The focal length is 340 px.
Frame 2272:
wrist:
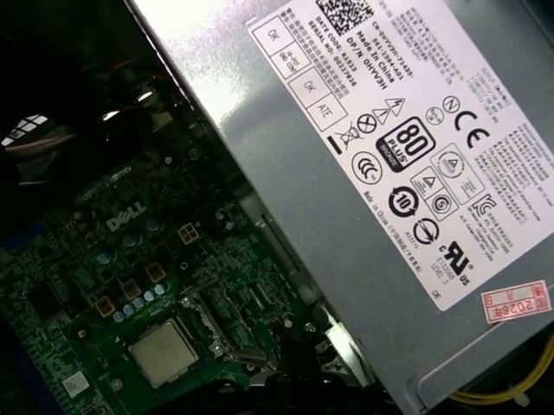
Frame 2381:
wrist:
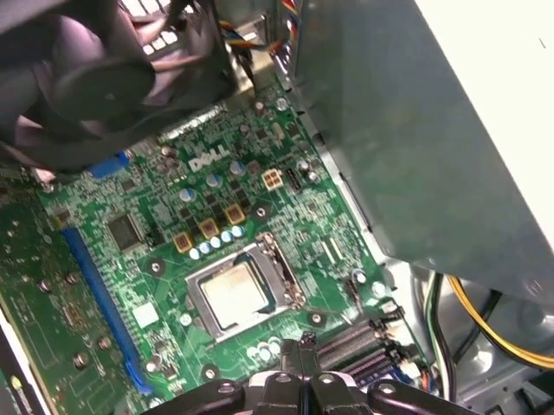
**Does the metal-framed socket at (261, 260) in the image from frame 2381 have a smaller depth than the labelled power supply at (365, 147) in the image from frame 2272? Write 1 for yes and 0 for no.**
0

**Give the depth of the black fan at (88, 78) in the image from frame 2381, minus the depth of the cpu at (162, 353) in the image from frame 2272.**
-0.097m

